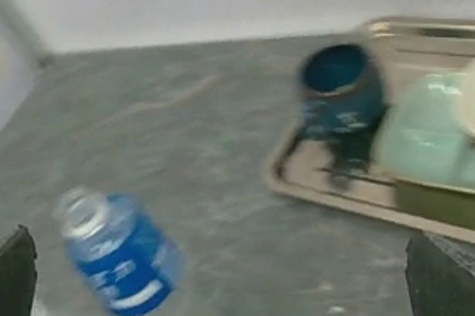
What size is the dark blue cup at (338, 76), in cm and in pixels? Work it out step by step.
Actual size ~ 9.1 cm
Endpoints: (334, 46), (347, 132)
Size in the image = sqrt((347 - 334)**2 + (132 - 46)**2) = 87 px
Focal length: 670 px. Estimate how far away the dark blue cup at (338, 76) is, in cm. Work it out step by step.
Distance from the camera = focal length * actual size / size in the image = 670 * 9.1 / 87 = 70.1 cm
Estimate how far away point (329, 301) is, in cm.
54.8
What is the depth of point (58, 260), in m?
0.72
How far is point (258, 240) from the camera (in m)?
0.62
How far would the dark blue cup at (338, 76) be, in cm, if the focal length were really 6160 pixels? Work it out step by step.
Distance from the camera = focal length * actual size / size in the image = 6160 * 9.1 / 87 = 644.3 cm
